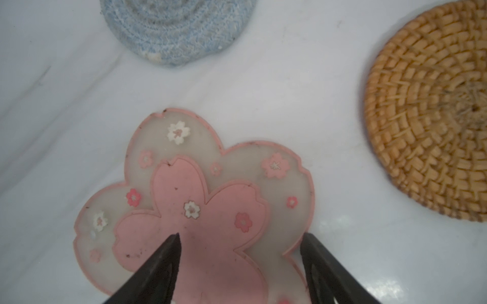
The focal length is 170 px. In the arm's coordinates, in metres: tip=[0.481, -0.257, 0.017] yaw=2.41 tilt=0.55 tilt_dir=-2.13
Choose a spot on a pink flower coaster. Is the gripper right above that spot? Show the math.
Pink flower coaster: pixel (234, 197)
Where the gripper would land: (242, 242)
Error right in the picture ≈ -0.005 m
Error up in the picture ≈ 0.024 m
Picture right, in the arm's axes = (cos(yaw), sin(yaw)) = (cos(2.41), sin(2.41)) = (-0.744, 0.668)
Picture up, in the arm's axes = (-sin(yaw), cos(yaw)) = (-0.668, -0.744)
Move = error right * picture right + error up * picture up = -0.005 * (-0.744, 0.668) + 0.024 * (-0.668, -0.744) = (-0.012, -0.021) m
Target = tip + move = (0.481, -0.257) + (-0.012, -0.021) = (0.469, -0.278) m
Length of the move = sqrt((-0.012)^2 + (-0.021)^2) = 0.024 m
Lined up (within 0.02 m)? 0.024 >= 0.02, so no
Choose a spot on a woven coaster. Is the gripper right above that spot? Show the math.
Woven coaster: pixel (173, 32)
Where the gripper would land: (242, 242)
Error right in the picture ≈ -0.046 m
Error up in the picture ≈ 0.123 m
Picture right, in the arm's axes = (cos(yaw), sin(yaw)) = (cos(2.41), sin(2.41)) = (-0.744, 0.668)
Picture up, in the arm's axes = (-sin(yaw), cos(yaw)) = (-0.668, -0.744)
Move = error right * picture right + error up * picture up = -0.046 * (-0.744, 0.668) + 0.123 * (-0.668, -0.744) = (-0.048, -0.122) m
Target = tip + move = (0.481, -0.257) + (-0.048, -0.122) = (0.433, -0.379) m
Length of the move = sqrt((-0.048)^2 + (-0.122)^2) = 0.131 m
Lined up (within 0.02 m)? 0.131 >= 0.02, so no
